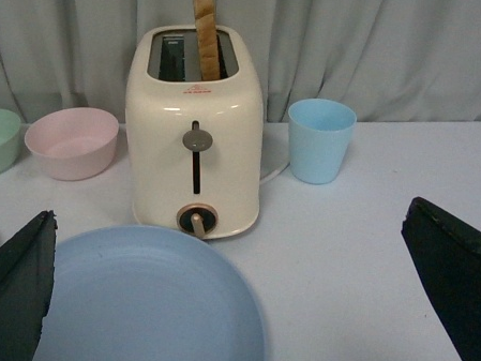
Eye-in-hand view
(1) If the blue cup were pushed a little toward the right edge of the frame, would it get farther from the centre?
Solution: yes
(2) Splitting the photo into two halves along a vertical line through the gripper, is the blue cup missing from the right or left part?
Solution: left
